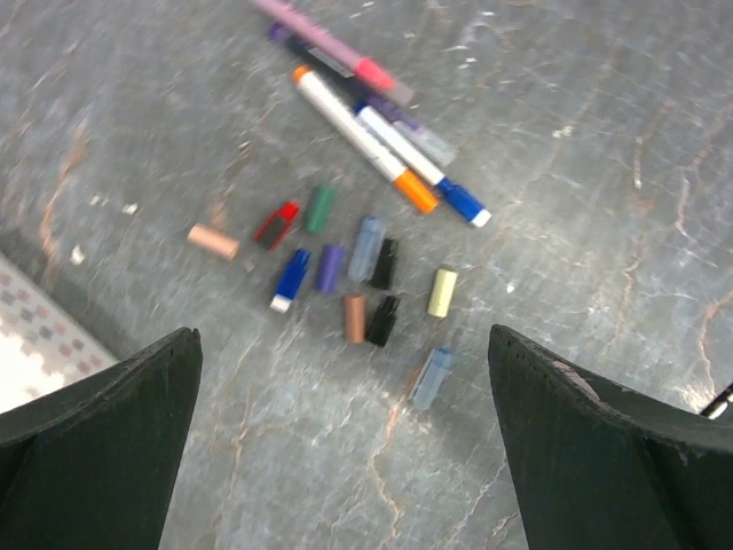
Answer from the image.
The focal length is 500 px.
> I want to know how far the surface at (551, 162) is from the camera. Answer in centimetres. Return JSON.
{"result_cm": 33.1}
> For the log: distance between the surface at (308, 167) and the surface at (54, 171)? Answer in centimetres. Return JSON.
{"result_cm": 16.5}
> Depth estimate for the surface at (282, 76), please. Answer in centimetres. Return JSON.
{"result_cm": 31.6}
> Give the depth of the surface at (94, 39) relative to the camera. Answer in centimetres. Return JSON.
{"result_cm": 30.7}
